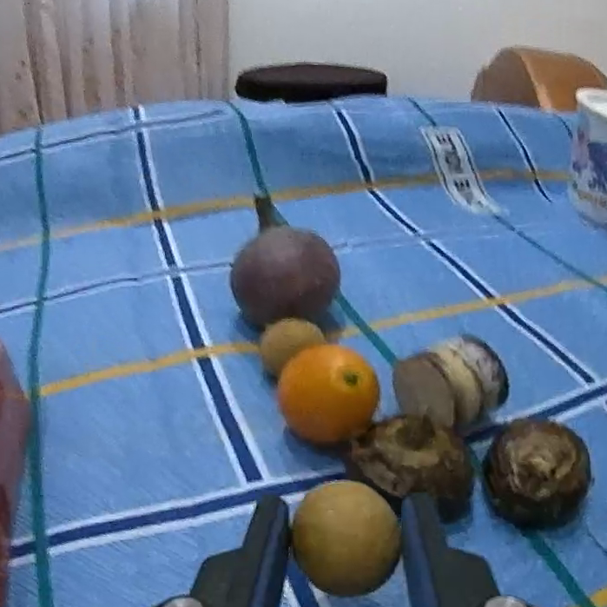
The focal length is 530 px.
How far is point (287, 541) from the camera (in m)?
0.111
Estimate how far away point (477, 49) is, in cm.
206.6
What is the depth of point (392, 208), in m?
0.357
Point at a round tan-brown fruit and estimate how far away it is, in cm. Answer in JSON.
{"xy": [342, 521], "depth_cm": 11.3}
